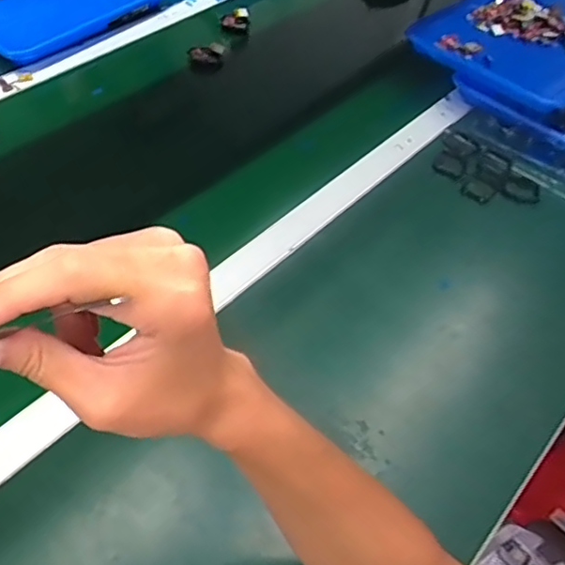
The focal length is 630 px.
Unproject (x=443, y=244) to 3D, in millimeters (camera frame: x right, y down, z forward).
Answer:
(189, -48, 801)

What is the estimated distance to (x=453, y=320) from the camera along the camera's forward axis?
680 mm

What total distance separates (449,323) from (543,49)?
0.536 metres

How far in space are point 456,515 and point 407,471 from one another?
5.3cm

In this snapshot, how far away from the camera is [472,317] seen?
2.237ft

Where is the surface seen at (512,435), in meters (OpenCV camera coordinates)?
(0.195, 0.131, 0.597)

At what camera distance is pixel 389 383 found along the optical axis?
626 mm

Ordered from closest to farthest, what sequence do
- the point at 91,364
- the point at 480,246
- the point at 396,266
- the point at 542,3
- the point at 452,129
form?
1. the point at 91,364
2. the point at 396,266
3. the point at 480,246
4. the point at 452,129
5. the point at 542,3

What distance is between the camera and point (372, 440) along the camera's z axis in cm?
57.9

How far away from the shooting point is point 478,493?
1.950 feet

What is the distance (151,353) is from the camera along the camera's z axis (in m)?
0.253

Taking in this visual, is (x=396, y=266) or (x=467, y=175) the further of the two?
(x=467, y=175)

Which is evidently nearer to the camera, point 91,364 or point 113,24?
point 91,364

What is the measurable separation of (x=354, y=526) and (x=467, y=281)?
0.413 metres

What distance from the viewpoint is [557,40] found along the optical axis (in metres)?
1.000

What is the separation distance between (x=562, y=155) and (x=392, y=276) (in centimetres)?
31.2

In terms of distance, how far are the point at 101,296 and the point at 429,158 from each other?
694mm

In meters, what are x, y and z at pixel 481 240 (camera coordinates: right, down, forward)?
(0.234, -0.052, 0.808)

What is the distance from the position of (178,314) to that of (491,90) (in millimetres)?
770

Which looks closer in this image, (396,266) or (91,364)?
(91,364)

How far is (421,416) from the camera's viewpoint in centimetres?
59.9

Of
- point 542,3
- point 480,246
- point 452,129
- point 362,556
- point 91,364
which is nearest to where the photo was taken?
point 91,364

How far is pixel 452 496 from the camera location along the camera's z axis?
59.8 centimetres
